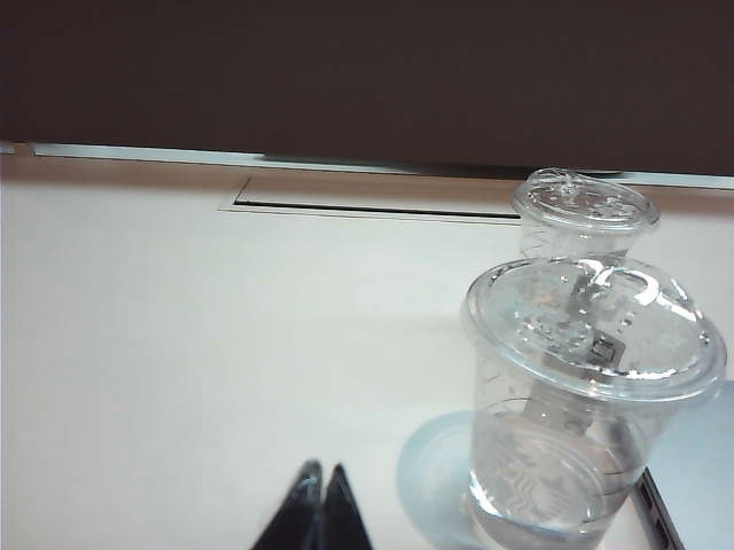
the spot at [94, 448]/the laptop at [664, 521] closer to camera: The laptop at [664, 521].
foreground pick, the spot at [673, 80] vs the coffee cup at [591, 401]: The coffee cup at [591, 401].
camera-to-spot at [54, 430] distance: 11.8 inches.
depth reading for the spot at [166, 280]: 17.8 inches.
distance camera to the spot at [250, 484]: 10.8 inches.
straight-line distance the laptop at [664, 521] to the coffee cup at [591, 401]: 5.0 inches.
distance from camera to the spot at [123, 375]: 13.5 inches.
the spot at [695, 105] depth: 25.9 inches.
